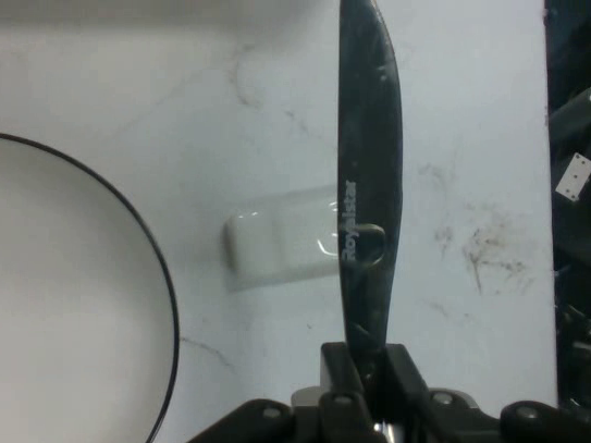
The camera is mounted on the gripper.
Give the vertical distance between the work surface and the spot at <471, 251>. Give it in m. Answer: 0.000
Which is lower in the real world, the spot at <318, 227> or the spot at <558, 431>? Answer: spot at <318, 227>
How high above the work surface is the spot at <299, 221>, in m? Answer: 0.015
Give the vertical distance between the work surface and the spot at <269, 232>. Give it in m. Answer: 0.015
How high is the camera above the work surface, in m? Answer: 0.312
